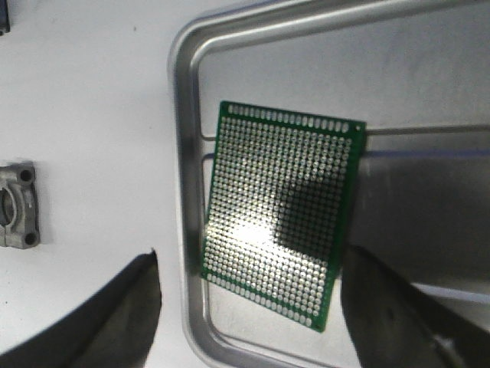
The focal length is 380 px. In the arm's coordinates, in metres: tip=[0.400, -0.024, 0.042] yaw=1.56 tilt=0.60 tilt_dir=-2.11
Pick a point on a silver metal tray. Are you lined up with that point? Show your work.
Silver metal tray: at (399, 65)
Where the gripper would land if lowered straight down: (296, 252)
Offset right in the picture ≈ 0.036 m
Offset up in the picture ≈ 0.065 m
Picture right, in the arm's axes = (cos(yaw), sin(yaw)) = (cos(1.56), sin(1.56)) = (0.011, 1.000)
Picture up, in the arm's axes = (-sin(yaw), cos(yaw)) = (-1.000, 0.011)
Move = offset right * picture right + offset up * picture up = 0.036 * (0.011, 1.000) + 0.065 * (-1.000, 0.011) = (-0.065, 0.037) m
Goal = tip + move = (0.400, -0.024) + (-0.065, 0.037) = (0.335, 0.013) m
Length of the move = sqrt((-0.065)^2 + 0.037^2) = 0.075 m
Lined up (within 0.02 m)? 0.075 >= 0.02, so no
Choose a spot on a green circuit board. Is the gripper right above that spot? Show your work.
Green circuit board: at (285, 168)
Where the gripper would land if lowered straight down: (296, 252)
Offset right in the picture ≈ -0.003 m
Offset up in the picture ≈ 0.032 m
Picture right, in the arm's axes = (cos(yaw), sin(yaw)) = (cos(1.56), sin(1.56)) = (0.011, 1.000)
Picture up, in the arm's axes = (-sin(yaw), cos(yaw)) = (-1.000, 0.011)
Move = offset right * picture right + offset up * picture up = -0.003 * (0.011, 1.000) + 0.032 * (-1.000, 0.011) = (-0.032, -0.003) m
Goal = tip + move = (0.400, -0.024) + (-0.032, -0.003) = (0.368, -0.027) m
Length of the move = sqrt((-0.032)^2 + (-0.003)^2) = 0.032 m
Lined up (within 0.02 m)? 0.032 >= 0.02, so no
